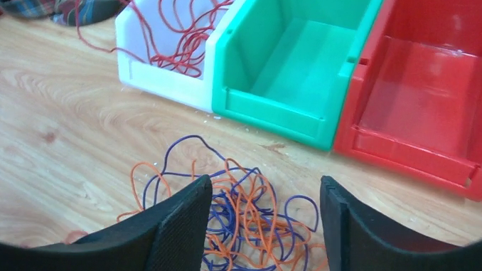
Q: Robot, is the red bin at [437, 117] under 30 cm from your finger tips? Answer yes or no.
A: yes
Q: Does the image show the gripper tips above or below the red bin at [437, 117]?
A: below
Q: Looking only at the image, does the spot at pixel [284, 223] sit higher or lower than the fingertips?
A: lower
